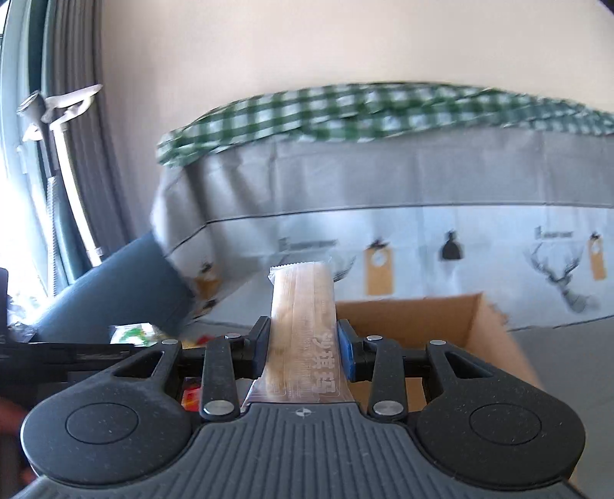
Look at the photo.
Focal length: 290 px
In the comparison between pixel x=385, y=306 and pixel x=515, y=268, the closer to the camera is pixel x=385, y=306.
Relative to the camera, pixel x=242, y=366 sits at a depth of 0.089 metres.
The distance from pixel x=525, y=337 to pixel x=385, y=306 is 0.310 metres.
